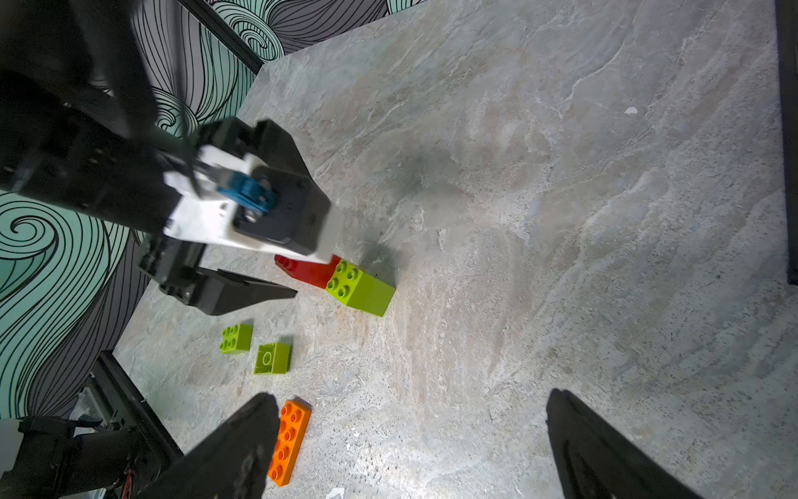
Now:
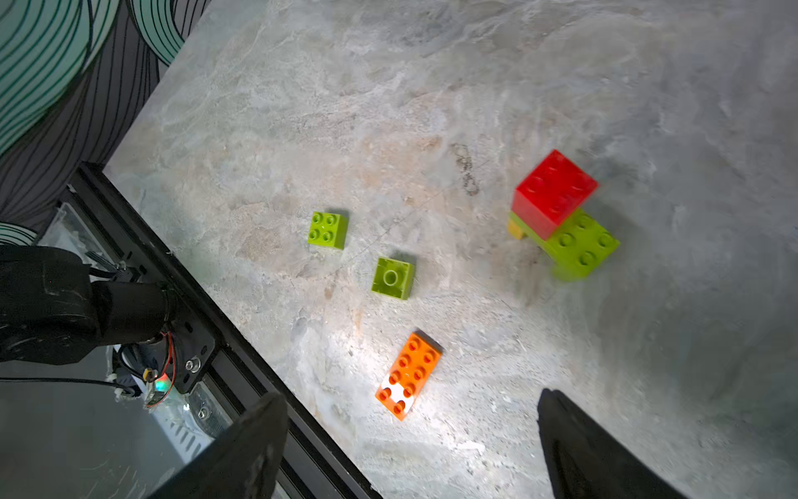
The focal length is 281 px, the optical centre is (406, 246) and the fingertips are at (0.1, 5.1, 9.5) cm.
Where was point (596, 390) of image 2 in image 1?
[414, 398]
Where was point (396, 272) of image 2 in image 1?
[270, 353]
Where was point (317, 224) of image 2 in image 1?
[226, 336]
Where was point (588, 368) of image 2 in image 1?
[406, 381]
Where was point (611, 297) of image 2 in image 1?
[412, 314]
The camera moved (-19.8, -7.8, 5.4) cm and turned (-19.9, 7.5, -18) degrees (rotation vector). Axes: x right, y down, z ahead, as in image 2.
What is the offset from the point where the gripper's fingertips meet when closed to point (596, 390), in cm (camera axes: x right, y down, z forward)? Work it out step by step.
Same point in image 1: (414, 398)
Lens distortion: small
With the camera's turn undone = (414, 398) rotated by (19.9, -7.5, 18) degrees = (350, 281)
Parallax in x = 350 − 596 = -246 px
Pixels from centre = 350 − 406 = -56 px
Depth = (focal length × move right − pixels from centre × move ahead) / parallax = (281 × (-19.8) − (-56) × 5.4) / (-246) = (-5563.8 − (-302.4)) / (-246) = -5261.4 / (-246) = 21.4 cm
Right of the camera ≈ 14.5 cm
Down from the camera ≈ 10.3 cm
Offset = (right, down, depth) − fingertips = (14.5, 10.3, 21.4) − (0.1, 5.1, 9.5) = (14.4, 5.2, 11.9) cm
Would closing now pinch that exact spot? no
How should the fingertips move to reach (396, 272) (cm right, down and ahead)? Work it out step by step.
Same point in image 1: (270, 353)
Lens distortion: small
With the camera's turn undone = (270, 353) rotated by (19.9, -7.5, 18) degrees = (216, 202)
Parallax in x = 216 − 396 = -180 px
Pixels from centre = 216 − 406 = -190 px
Depth = (focal length × move right − pixels from centre × move ahead) / parallax = (281 × (-19.8) − (-190) × 5.4) / (-180) = (-5563.8 − (-1026)) / (-180) = -4537.8 / (-180) = 25.2 cm
Right of the camera = (x − centre x) × depth / focal length = (396 − 406) × 25.2 / 281 = -0.9 cm
Down from the camera = (y − centre y) × depth / focal length = (272 − 246) × 25.2 / 281 = 2.3 cm
Offset = (right, down, depth) − fingertips = (-0.9, 2.3, 25.2) − (0.1, 5.1, 9.5) = (-1.0, -2.8, 15.7) cm
Would closing now pinch that exact spot? no
